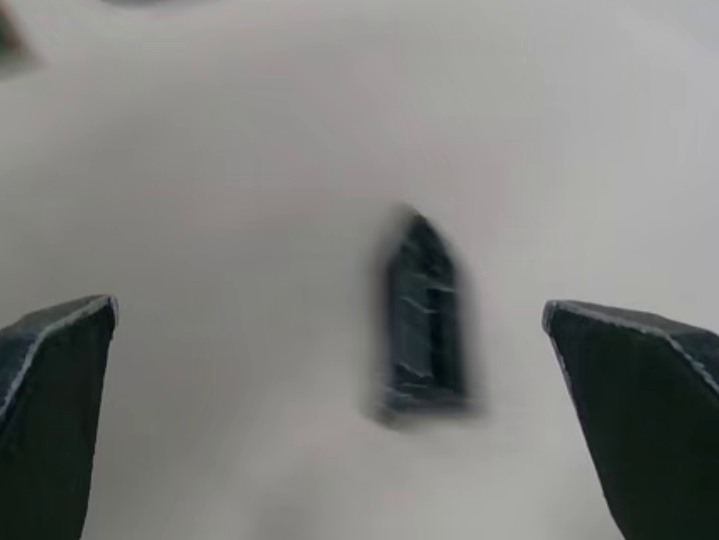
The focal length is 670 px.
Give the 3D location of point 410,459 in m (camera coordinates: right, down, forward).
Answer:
(0.013, 0.049, 0.175)

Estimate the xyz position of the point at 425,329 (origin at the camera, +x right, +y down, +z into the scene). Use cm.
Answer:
(1.8, 1.6, 18.7)

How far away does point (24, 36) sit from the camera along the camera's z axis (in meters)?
0.26

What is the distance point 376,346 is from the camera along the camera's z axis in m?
0.20

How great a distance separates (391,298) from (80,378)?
11.9cm

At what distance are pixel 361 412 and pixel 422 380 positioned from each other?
0.02 m

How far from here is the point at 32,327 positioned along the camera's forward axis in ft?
0.24

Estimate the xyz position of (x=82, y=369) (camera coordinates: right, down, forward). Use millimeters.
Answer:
(-37, 13, 85)

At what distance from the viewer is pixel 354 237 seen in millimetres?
216

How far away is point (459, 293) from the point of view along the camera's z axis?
0.20 meters

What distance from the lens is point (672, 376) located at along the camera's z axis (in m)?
0.08

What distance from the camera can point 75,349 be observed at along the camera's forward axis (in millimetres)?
82

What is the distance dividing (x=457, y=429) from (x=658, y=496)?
0.332 ft

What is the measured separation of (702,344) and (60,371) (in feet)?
0.24

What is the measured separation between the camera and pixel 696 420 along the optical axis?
0.07 meters

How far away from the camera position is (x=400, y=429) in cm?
18.0
